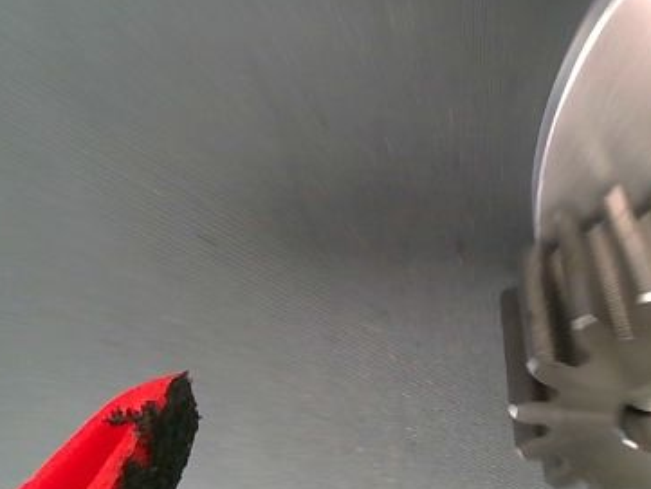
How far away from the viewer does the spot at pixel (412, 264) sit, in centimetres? About 13.9 centimetres.
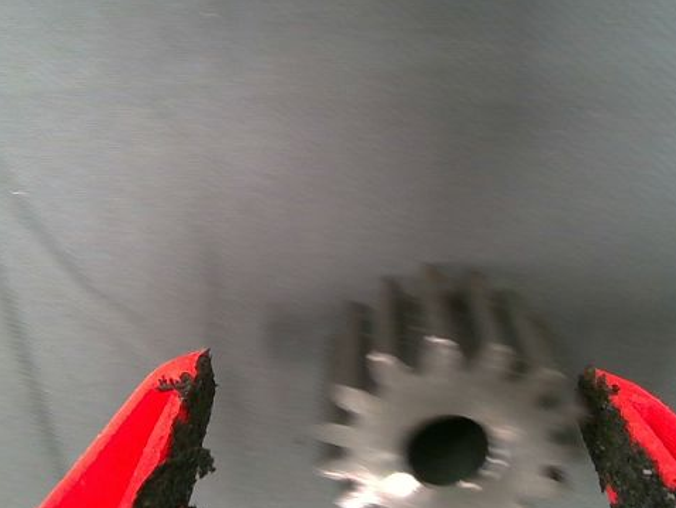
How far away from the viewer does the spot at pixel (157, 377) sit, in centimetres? About 8.2 centimetres.
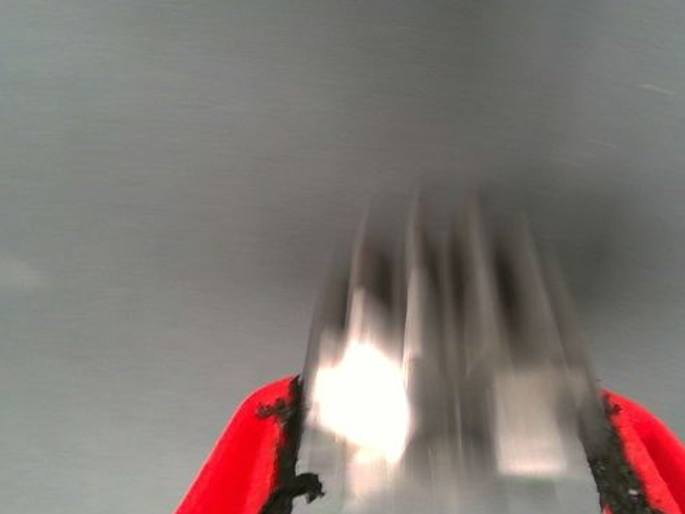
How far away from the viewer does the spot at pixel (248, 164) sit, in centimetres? About 13.3 centimetres.
